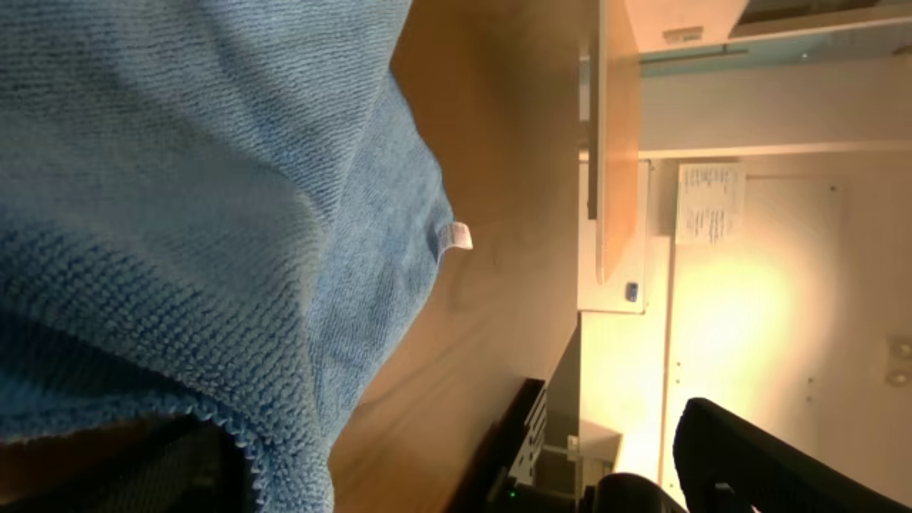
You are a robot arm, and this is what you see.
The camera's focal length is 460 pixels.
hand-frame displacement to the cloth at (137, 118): left 3.6 inches, up 2.0 inches, forward 2.5 inches
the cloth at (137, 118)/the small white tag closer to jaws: the cloth
